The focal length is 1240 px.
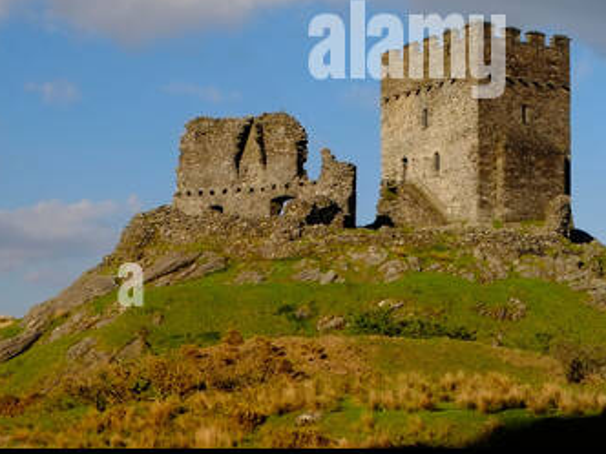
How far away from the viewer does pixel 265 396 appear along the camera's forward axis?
30.9 metres

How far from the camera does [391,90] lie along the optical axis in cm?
6179

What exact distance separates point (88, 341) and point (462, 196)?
70.6 ft

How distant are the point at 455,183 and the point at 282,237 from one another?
11.1 m

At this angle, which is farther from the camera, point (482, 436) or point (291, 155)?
point (291, 155)

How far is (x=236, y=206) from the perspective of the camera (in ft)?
207

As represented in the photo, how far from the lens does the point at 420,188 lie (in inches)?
2310

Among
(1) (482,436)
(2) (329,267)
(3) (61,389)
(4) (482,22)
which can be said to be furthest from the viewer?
(4) (482,22)

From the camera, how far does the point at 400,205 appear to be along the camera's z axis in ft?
191

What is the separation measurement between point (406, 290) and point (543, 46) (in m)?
18.2

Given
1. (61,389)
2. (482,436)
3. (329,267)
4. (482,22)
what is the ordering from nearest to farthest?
(482,436) < (61,389) < (329,267) < (482,22)

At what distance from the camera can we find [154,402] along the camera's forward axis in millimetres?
32583

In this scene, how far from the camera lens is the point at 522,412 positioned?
2801 centimetres

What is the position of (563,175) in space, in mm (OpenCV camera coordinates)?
(12298, -2391, 57678)

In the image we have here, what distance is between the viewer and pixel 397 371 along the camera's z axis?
117 ft

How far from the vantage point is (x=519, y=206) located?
56134mm

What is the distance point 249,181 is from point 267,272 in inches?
670

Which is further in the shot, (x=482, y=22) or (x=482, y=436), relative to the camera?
(x=482, y=22)

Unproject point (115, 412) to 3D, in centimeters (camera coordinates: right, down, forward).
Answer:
(-454, 456, 3156)

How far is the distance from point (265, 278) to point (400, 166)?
16560 millimetres

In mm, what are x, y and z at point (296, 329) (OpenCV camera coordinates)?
(-143, 3390, 42027)

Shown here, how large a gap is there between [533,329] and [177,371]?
539 inches

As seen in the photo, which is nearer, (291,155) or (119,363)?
(119,363)
